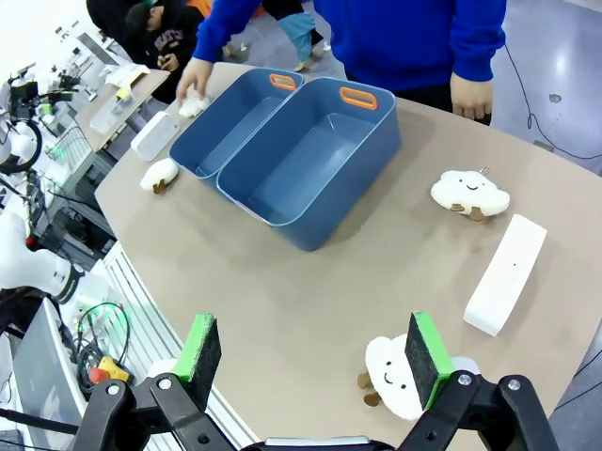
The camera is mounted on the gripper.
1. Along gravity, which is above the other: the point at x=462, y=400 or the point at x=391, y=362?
The point at x=462, y=400.
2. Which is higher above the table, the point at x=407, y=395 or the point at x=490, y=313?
The point at x=490, y=313.
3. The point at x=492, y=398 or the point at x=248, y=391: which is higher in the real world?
The point at x=492, y=398.
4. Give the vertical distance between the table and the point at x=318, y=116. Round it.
2 cm.
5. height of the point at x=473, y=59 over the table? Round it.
7 cm.
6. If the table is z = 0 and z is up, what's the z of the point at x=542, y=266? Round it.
0 cm.
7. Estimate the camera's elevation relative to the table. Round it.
43 cm.
